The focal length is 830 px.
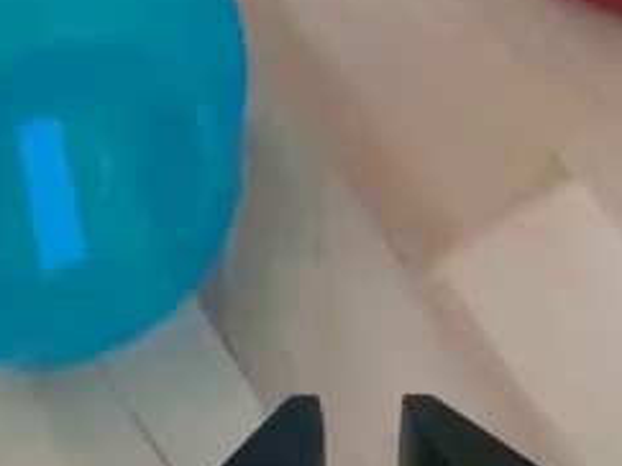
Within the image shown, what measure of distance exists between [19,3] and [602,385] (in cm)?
17.8

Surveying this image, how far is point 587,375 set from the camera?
18.5 centimetres

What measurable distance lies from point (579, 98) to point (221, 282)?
101 mm

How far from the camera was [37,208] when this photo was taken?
0.217 m

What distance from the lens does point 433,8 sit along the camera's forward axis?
0.229 metres

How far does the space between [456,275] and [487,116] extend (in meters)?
0.044

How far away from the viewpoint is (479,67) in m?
0.220

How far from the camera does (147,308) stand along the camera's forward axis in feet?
0.643

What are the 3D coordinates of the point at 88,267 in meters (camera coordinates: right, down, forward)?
(-0.056, 0.009, 0.208)

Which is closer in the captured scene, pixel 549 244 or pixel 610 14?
pixel 549 244

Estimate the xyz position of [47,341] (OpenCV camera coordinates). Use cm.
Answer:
(-6.0, 2.5, 18.7)

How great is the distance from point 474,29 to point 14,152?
0.128 m

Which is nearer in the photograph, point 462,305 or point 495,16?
point 462,305

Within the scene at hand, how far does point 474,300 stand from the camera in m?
0.195

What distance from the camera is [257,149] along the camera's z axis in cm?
21.9

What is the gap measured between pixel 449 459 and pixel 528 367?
0.358ft

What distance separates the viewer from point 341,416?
0.188 metres

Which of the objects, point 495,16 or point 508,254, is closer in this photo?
point 508,254

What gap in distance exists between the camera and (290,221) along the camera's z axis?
209 mm

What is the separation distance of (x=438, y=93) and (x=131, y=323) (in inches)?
3.84

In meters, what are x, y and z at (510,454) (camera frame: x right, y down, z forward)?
(0.021, 0.023, 0.086)
